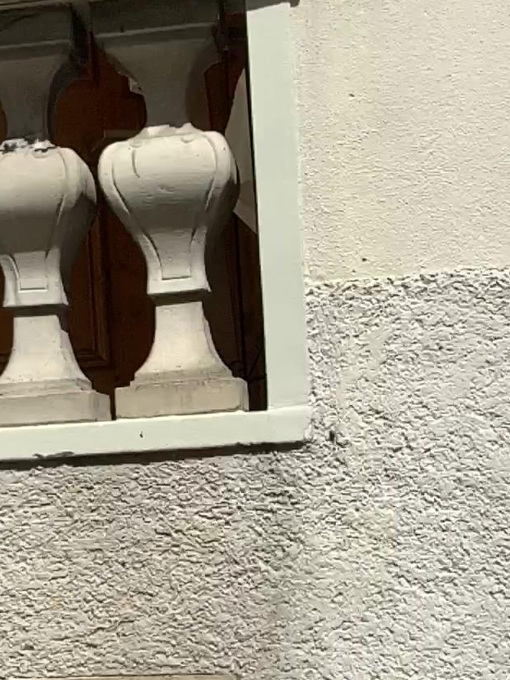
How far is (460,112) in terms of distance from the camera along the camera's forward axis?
2.34 metres

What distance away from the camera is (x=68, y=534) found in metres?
2.34

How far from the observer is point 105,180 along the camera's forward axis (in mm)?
2422

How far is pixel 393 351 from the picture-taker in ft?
7.59

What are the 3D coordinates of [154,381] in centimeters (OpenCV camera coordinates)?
(-19, 8, 246)

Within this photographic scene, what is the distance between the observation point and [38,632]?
7.62 feet

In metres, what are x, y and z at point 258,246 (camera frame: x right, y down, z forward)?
(0.01, -0.16, 2.37)

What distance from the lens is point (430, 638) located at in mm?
2248

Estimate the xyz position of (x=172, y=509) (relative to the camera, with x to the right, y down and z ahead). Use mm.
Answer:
(-147, 305, 2325)

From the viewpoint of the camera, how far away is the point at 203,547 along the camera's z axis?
2.31 metres

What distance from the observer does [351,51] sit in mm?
2375

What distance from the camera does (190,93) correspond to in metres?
2.50
